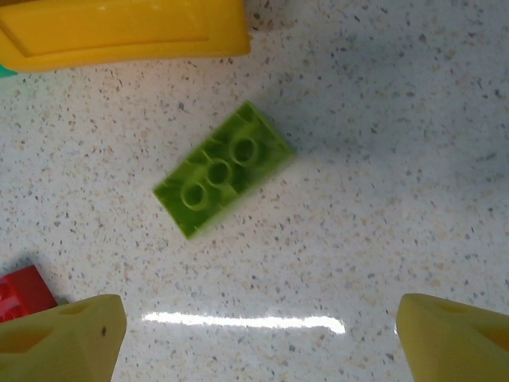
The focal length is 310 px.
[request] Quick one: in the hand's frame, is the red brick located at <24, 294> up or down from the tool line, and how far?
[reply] Down by 6.5 centimeters.
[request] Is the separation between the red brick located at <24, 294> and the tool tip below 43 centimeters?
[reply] Yes.
